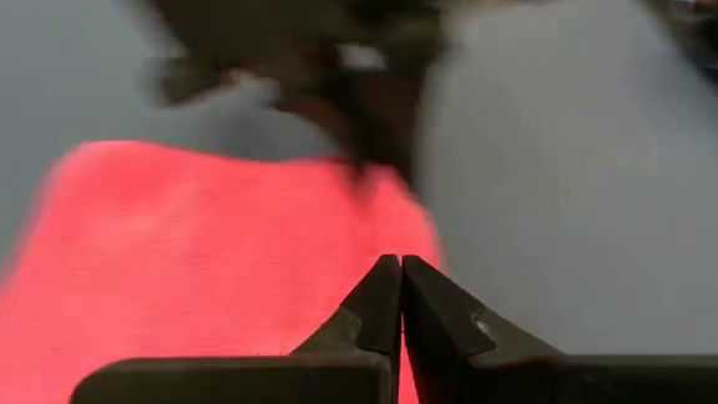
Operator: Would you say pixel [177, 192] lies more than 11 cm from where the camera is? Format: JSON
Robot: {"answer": true}
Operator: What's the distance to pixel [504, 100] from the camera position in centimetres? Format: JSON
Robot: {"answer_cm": 24.7}
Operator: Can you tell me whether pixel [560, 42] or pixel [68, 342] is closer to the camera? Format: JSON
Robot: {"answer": "pixel [68, 342]"}
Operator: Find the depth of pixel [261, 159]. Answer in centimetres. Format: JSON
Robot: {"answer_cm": 21.7}
